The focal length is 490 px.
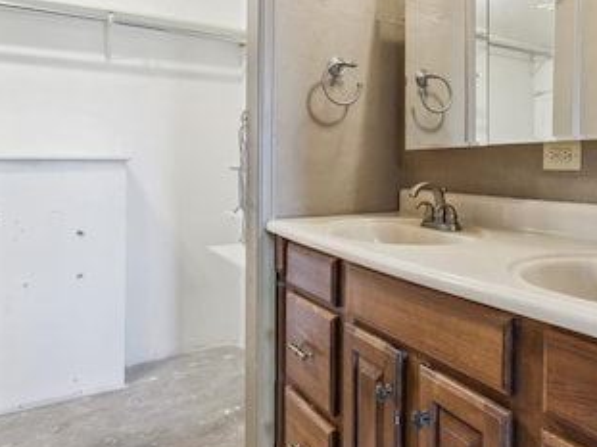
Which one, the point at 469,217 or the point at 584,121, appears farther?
the point at 469,217

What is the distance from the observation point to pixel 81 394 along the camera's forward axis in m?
2.65

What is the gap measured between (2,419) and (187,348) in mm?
851

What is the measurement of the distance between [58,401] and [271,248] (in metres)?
1.51

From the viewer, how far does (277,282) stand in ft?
5.39

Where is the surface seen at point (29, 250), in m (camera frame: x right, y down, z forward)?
(-1.13, 0.09, 2.56)

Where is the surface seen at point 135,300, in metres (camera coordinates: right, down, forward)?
(-0.81, 0.39, 2.98)

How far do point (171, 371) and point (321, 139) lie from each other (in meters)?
1.70

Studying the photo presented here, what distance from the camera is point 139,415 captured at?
2.41 metres

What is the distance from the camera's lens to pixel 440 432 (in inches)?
34.0

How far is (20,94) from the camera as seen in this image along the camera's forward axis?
8.87 ft

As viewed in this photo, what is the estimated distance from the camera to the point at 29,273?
2563 mm

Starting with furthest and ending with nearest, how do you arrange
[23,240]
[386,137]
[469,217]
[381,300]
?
[23,240] > [386,137] > [469,217] > [381,300]

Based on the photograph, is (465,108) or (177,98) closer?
(465,108)

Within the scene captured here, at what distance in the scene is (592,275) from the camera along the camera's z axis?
895 millimetres

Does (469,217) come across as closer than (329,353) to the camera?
No

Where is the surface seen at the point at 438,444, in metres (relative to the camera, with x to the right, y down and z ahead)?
(0.25, 0.39, 0.87)

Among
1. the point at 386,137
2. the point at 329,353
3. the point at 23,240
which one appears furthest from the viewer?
the point at 23,240

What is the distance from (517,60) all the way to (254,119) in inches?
33.7

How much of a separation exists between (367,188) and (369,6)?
0.68 m

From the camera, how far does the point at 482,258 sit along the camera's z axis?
0.92 metres

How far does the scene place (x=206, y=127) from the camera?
3047 mm

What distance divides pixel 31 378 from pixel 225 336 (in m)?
0.96
